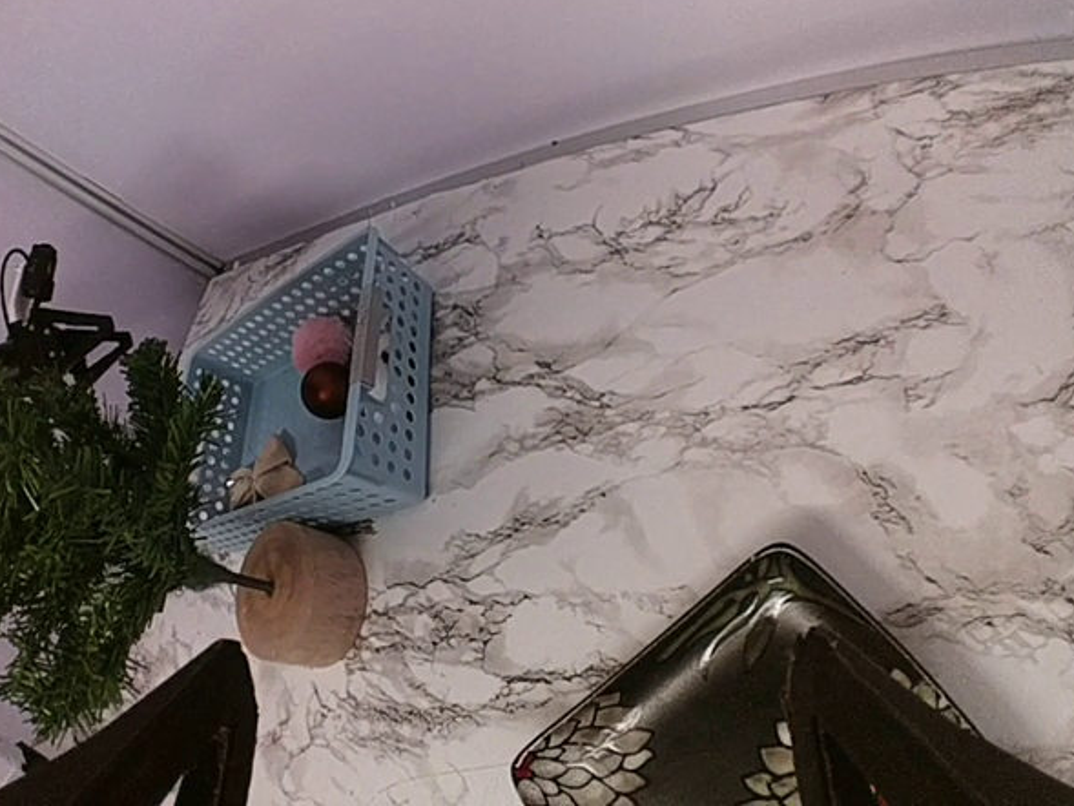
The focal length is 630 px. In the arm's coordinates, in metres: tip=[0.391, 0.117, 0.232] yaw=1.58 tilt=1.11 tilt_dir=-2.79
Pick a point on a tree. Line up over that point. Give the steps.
Tree: pixel (72, 496)
Going straight down, the gripper lands at: (786, 677)
Gap right in the image ≈ -0.255 m
Gap up in the image ≈ 0.071 m
Image right, in the arm's axes = (cos(yaw), sin(yaw)) = (cos(1.58), sin(1.58)) = (-0.009, 1.000)
Image up, in the arm's axes = (-sin(yaw), cos(yaw)) = (-1.000, -0.009)
Move = gap right × image right + gap up × image up = -0.255 × (-0.009, 1.000) + 0.071 × (-1.000, -0.009) = (-0.069, -0.256) m
New position = tip + move = (0.391, 0.117) + (-0.069, -0.256) = (0.322, -0.139) m
Length of the move = √((-0.069)² + (-0.256)²) = 0.265 m
Lined up before moving (within 0.02 m)? 0.265 ≥ 0.02, so no
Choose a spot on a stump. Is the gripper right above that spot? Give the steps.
Stump: pixel (307, 624)
Going straight down, the gripper lands at: (786, 677)
Gap right in the image ≈ -0.298 m
Gap up in the image ≈ 0.049 m
Image right, in the arm's axes = (cos(yaw), sin(yaw)) = (cos(1.58), sin(1.58)) = (-0.009, 1.000)
Image up, in the arm's axes = (-sin(yaw), cos(yaw)) = (-1.000, -0.009)
Move = gap right × image right + gap up × image up = -0.298 × (-0.009, 1.000) + 0.049 × (-1.000, -0.009) = (-0.046, -0.298) m
New position = tip + move = (0.391, 0.117) + (-0.046, -0.298) = (0.345, -0.181) m
Length of the move = √((-0.046)² + (-0.298)²) = 0.302 m
Lined up (within 0.02 m)? 0.302 ≥ 0.02, so no
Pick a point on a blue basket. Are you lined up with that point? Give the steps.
Blue basket: pixel (360, 460)
Going straight down, the gripper lands at: (786, 677)
Gap right in the image ≈ -0.221 m
Gap up in the image ≈ 0.144 m
Image right, in the arm's axes = (cos(yaw), sin(yaw)) = (cos(1.58), sin(1.58)) = (-0.009, 1.000)
Image up, in the arm's axes = (-sin(yaw), cos(yaw)) = (-1.000, -0.009)
Move = gap right × image right + gap up × image up = -0.221 × (-0.009, 1.000) + 0.144 × (-1.000, -0.009) = (-0.142, -0.222) m
New position = tip + move = (0.391, 0.117) + (-0.142, -0.222) = (0.249, -0.105) m
Length of the move = √((-0.142)² + (-0.222)²) = 0.264 m
Lined up (within 0.02 m)? 0.264 ≥ 0.02, so no
